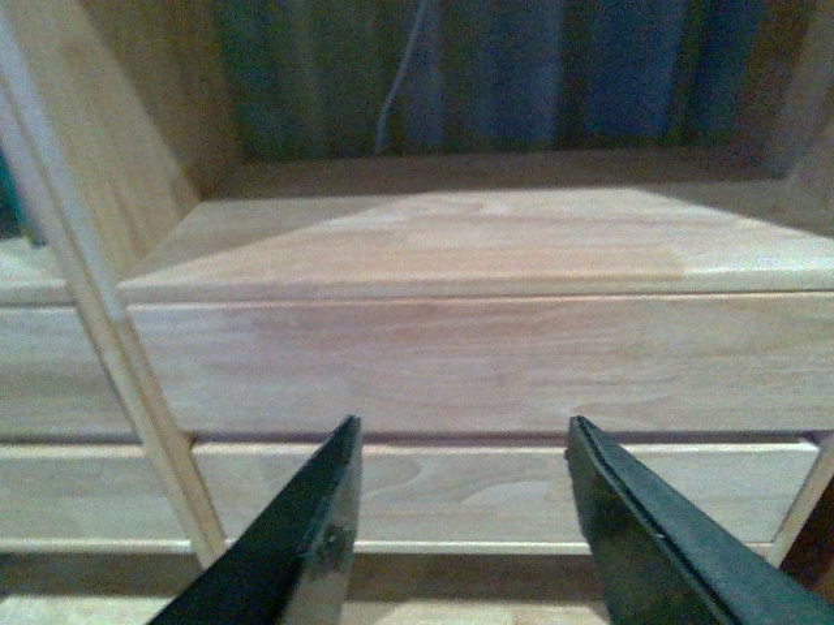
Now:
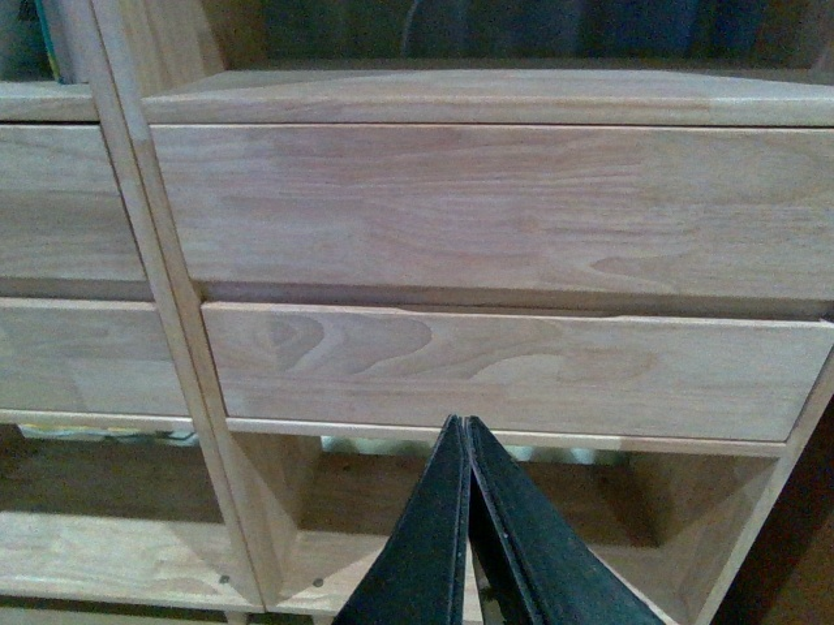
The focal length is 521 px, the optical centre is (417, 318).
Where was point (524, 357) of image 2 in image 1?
[512, 484]
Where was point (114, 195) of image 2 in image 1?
[95, 365]
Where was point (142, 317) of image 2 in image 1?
[132, 461]
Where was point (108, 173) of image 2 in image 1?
[88, 347]
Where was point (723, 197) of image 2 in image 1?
[700, 351]
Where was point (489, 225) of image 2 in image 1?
[470, 382]
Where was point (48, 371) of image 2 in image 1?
[43, 508]
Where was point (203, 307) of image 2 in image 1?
[194, 452]
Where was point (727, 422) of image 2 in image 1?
hidden
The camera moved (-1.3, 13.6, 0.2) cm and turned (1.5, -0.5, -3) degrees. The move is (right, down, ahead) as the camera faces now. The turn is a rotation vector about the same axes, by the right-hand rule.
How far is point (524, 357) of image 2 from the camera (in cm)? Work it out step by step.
Match in image 1: (512, 484)
Lens distortion: small
Without the rotation = (512, 484) rotated by (-1.5, 0.5, 3) degrees = (508, 504)
Parallax in y = 504 - 357 = 147 px
Pixels from centre = 504 - 318 = 186 px
Depth = (focal length * move down - pixels from centre * move ahead) / parallax = (521 * 13.6 - 186 * 0.2) / 147 = (7085.6 - 37.2) / 147 = 7048.4 / 147 = 47.9 cm
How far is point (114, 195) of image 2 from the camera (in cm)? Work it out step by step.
Match in image 1: (95, 365)
Lens distortion: small
Without the rotation = (95, 365) rotated by (-1.5, 0.5, 3) degrees = (98, 362)
Parallax in y = 362 - 195 = 167 px
Pixels from centre = 362 - 318 = 44 px
Depth = (focal length * move down - pixels from centre * move ahead) / parallax = (521 * 13.6 - 44 * 0.2) / 167 = (7085.6 - 8.8) / 167 = 7076.8 / 167 = 42.4 cm
